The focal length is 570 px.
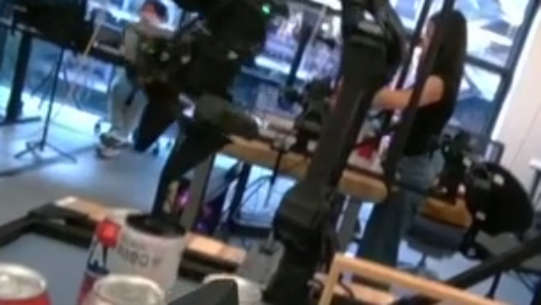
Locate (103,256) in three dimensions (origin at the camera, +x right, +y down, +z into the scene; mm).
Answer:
(-142, 91, 519)

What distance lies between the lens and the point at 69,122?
4.127 metres

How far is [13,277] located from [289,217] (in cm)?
38.3

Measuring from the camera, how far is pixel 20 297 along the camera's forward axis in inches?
16.25

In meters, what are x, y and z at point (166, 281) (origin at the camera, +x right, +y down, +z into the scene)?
(-0.089, 0.113, 0.513)

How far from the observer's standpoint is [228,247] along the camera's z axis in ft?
3.008

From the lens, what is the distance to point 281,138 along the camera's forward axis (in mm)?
2154

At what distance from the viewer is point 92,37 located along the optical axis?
385.7cm

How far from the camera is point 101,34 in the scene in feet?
12.777

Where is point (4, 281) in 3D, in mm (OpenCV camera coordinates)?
(-184, 92, 430)

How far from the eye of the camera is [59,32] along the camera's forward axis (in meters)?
3.905

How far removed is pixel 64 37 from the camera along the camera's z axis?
12.794 ft

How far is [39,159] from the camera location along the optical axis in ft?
11.735
